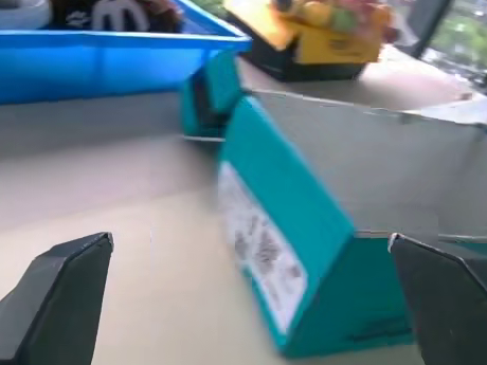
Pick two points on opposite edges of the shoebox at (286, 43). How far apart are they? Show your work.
Physical size ≈ 20.8 cm
Edges: (228, 20), (360, 73)
Size in the image = sqrt((360 - 228)^2 + (73 - 20)^2) = 142 px
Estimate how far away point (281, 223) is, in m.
0.214
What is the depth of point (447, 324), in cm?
8.0
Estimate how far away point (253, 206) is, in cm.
24.1
